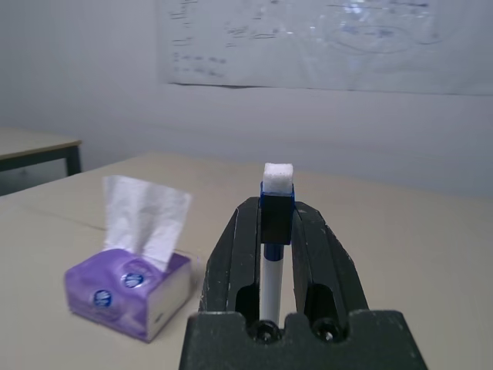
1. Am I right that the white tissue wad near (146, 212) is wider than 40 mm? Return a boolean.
true
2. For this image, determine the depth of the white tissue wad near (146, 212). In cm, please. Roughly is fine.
It's roughly 36 cm from the lens.
